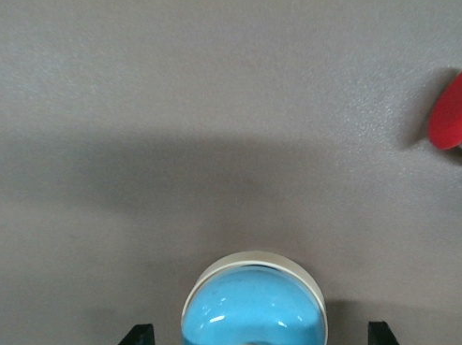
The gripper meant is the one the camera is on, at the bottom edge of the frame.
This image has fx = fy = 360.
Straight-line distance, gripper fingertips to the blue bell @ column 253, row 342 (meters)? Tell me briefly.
Approximately 0.033 m.

